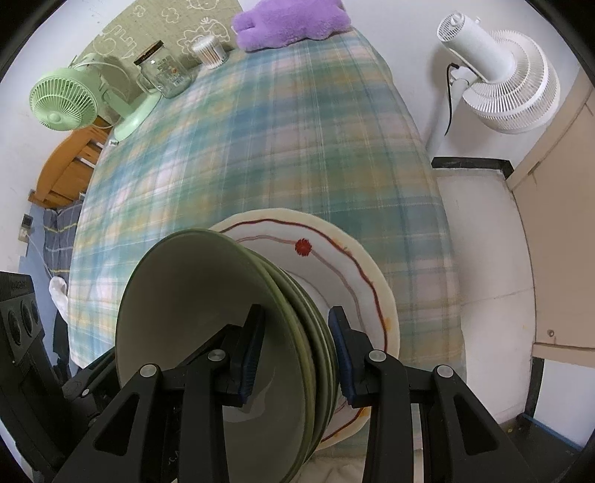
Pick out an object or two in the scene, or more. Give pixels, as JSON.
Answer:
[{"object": "green fan", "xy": [63, 100]}]

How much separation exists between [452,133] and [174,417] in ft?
3.420

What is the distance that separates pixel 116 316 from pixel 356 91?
478mm

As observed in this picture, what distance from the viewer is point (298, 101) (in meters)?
0.259

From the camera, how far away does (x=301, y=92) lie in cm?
26.2

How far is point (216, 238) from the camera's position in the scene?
9.0 centimetres

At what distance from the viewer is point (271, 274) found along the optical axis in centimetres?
8.8

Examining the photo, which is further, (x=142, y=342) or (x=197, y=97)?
(x=197, y=97)

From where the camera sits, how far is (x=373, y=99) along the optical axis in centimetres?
23.0

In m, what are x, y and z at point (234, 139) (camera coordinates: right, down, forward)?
(-0.082, -0.153, 0.271)

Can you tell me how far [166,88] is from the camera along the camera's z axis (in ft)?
1.102

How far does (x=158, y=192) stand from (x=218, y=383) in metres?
0.317

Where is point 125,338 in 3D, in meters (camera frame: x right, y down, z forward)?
(-0.106, 0.052, 0.106)

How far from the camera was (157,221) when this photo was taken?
0.905 ft

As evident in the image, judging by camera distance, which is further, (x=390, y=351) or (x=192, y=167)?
(x=192, y=167)

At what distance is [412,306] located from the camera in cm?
17.4

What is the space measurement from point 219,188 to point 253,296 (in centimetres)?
18.3

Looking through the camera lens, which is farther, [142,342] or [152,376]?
[142,342]
